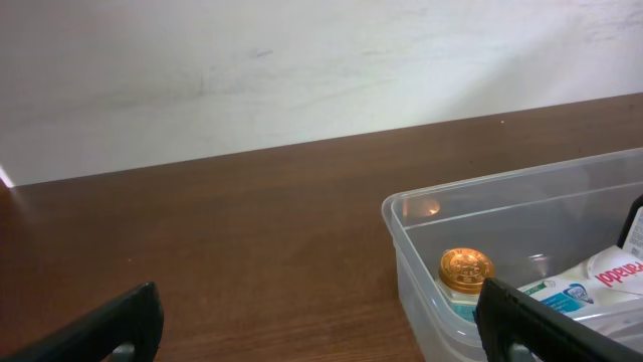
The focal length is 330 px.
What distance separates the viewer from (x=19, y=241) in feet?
1.478

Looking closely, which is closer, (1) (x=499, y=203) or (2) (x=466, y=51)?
(1) (x=499, y=203)

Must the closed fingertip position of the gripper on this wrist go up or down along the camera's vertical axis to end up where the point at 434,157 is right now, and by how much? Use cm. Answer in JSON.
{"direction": "up", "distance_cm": 7.2}

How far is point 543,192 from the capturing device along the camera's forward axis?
0.275 meters

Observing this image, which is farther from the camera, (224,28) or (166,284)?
(224,28)

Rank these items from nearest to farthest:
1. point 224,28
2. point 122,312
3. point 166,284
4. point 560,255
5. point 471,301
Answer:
point 122,312
point 471,301
point 560,255
point 166,284
point 224,28

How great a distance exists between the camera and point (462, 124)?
1.988ft

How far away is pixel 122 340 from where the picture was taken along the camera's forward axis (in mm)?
77

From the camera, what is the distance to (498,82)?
0.601 metres

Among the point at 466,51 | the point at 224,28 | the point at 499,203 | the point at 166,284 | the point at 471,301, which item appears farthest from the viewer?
the point at 466,51

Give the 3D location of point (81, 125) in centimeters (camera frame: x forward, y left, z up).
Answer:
(56.8, 42.4, 9.9)

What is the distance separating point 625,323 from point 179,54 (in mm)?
602

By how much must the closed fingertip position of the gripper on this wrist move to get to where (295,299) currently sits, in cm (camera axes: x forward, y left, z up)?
(21.2, 2.4, -7.7)

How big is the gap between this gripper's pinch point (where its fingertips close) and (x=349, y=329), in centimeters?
20.0

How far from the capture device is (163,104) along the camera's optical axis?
1.851 feet

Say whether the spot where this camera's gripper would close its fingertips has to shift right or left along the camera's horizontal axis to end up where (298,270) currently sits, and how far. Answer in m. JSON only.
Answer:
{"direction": "left", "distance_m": 0.024}

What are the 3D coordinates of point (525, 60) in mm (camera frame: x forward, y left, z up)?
(586, -369, 219)

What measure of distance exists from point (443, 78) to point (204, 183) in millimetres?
456

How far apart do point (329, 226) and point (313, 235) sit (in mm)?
23

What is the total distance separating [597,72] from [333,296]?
2.192 feet

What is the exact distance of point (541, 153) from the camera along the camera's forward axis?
1.571ft

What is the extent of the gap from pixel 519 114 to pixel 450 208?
18.28 inches

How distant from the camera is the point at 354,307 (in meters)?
0.291

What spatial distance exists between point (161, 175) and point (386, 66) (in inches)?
17.38

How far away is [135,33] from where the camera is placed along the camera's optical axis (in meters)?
0.510

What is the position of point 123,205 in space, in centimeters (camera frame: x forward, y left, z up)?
(50.2, 30.9, -3.7)

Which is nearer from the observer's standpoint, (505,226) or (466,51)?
(505,226)
